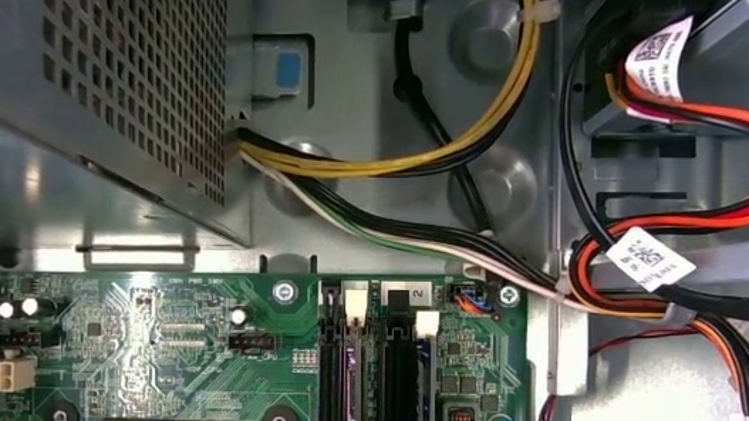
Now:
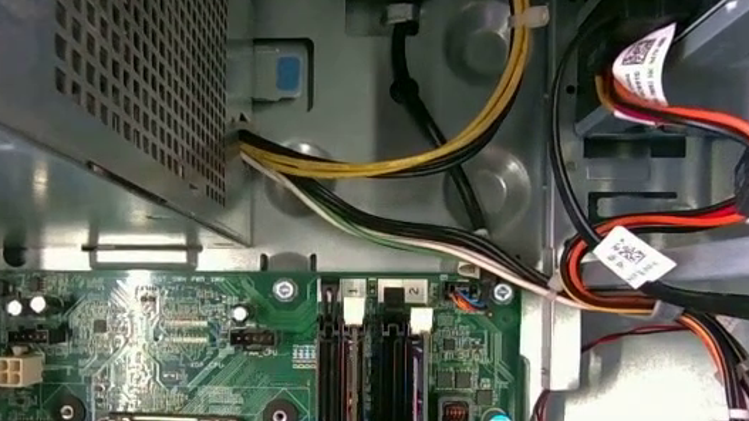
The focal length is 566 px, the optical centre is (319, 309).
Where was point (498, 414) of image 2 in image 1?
[504, 420]
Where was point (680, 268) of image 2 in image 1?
[699, 270]
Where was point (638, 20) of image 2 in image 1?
[653, 14]
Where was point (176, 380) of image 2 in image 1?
[173, 385]
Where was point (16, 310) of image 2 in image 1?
[7, 313]
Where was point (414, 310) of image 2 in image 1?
[419, 314]
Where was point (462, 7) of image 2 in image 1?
[467, 4]
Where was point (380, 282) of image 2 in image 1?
[383, 284]
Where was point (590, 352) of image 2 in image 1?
[597, 356]
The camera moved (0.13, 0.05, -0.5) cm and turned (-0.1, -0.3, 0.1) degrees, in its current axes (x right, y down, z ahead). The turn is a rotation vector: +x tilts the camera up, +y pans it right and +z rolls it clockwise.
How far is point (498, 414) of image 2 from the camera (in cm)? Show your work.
In image 1: (504, 420)
Lens distortion: small
With the camera's turn undone = (504, 420) rotated by (0.1, 0.3, -0.1) degrees = (507, 419)
Shift in x = 507 - 498 = 9 px, too small to triangulate
Depth: about 18.2 cm
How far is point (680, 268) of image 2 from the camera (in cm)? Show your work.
In image 1: (699, 270)
Lens distortion: small
With the camera's turn undone = (699, 270) rotated by (0.1, 0.3, -0.1) degrees = (703, 268)
Shift in x = 703 - 680 = 23 px
Pixels from centre = 703 - 319 = 384 px
Depth = (focal length * move right - pixels from centre * move ahead) / shift = (566 * 0.13 - 384 * (-0.5)) / 23 = (73.58 - (-192)) / 23 = 265.58 / 23 = 11.5 cm
